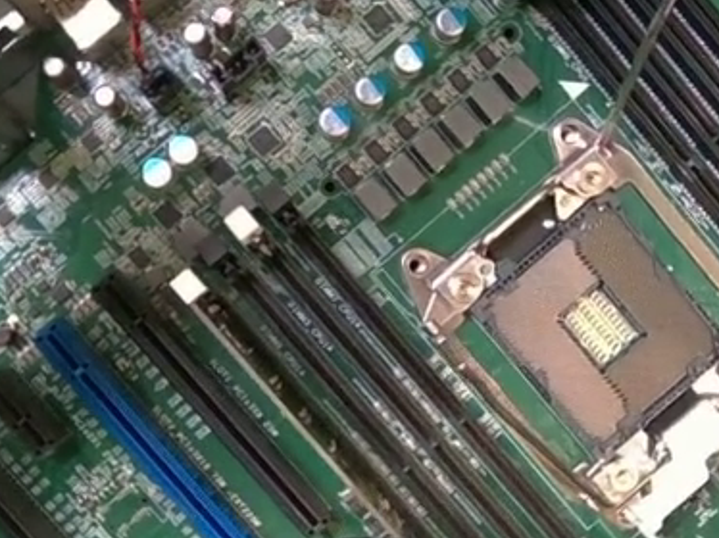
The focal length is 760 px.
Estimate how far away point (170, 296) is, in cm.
21.0
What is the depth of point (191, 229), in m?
0.204
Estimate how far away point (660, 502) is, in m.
0.204
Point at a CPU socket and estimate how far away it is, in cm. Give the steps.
Location: (595, 321)
Endpoints: (506, 216), (711, 458)
Size in the image = √((711 - 506)² + (458 - 216)²) = 317 px
Actual size ≈ 8.7 cm
Distance from the camera = focal length · actual size / size in the image = 760 · 8.7 / 317 = 20.9 cm
